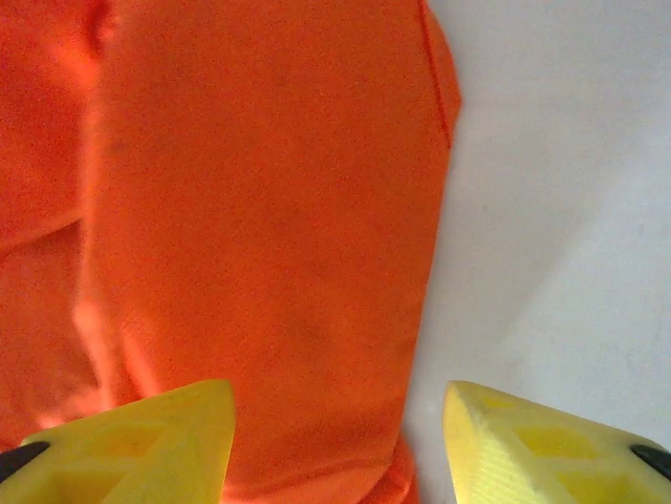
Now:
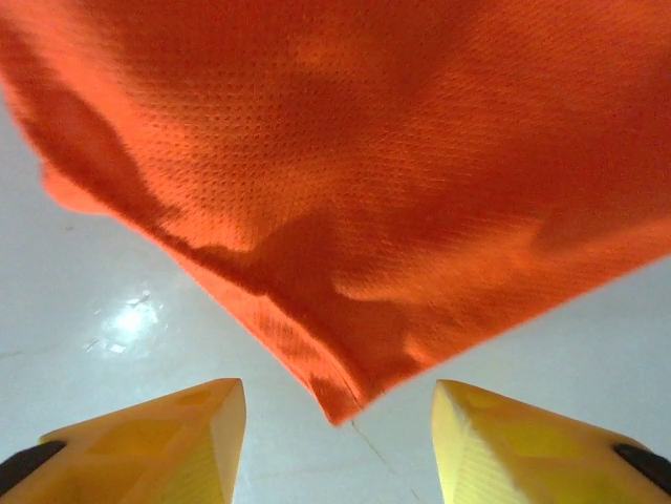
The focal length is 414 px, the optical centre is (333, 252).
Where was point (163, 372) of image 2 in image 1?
out of view
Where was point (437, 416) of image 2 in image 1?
on the gripper
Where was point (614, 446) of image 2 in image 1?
on the gripper
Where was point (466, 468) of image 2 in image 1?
on the gripper
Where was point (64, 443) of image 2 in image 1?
on the gripper
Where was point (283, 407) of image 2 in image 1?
out of view
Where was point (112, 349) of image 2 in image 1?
out of view
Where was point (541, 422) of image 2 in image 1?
on the gripper
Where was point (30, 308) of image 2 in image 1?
out of view
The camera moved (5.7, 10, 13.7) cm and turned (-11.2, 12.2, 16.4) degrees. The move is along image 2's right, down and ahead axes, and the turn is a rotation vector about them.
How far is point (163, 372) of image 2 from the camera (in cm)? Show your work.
Same point in image 1: out of view, so can't triangulate
Depth ≈ 11.9 cm
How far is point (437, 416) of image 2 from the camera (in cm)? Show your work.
Same point in image 1: it moves with the camera, so can't triangulate
Depth ≈ 9.0 cm
